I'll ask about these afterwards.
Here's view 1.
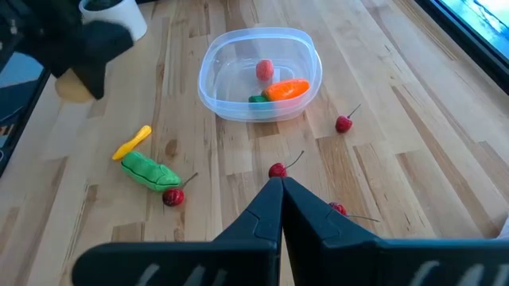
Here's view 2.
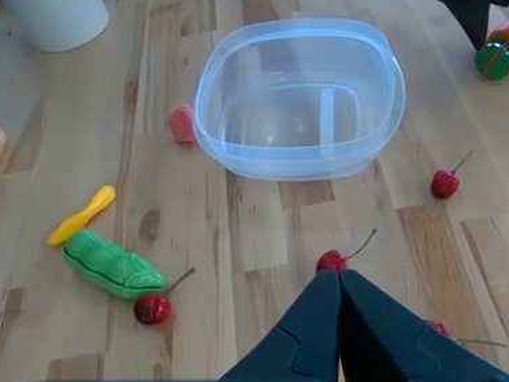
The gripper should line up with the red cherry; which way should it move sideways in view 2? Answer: Left
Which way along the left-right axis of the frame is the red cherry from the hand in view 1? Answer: Left
